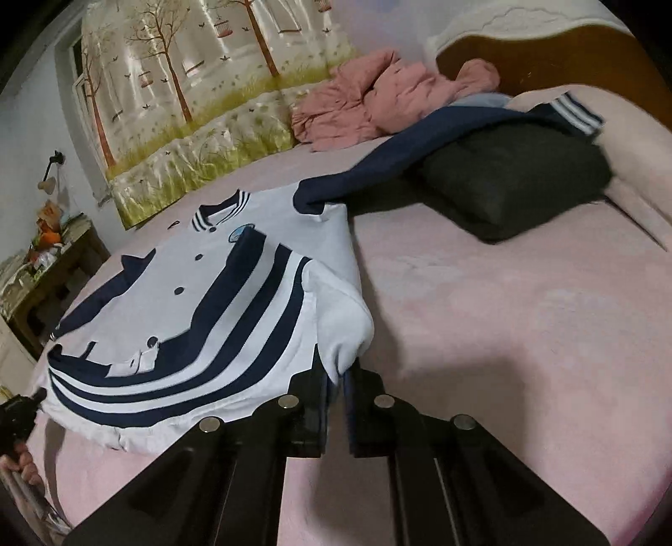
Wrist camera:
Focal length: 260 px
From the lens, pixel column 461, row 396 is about 13.0 centimetres away.
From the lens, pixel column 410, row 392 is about 14.4 centimetres away.
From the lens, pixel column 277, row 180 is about 69.3 centimetres away.
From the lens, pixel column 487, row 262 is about 20.8 centimetres away.
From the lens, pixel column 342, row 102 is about 82.1 centimetres away.
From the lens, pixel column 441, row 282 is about 20.9 centimetres away.
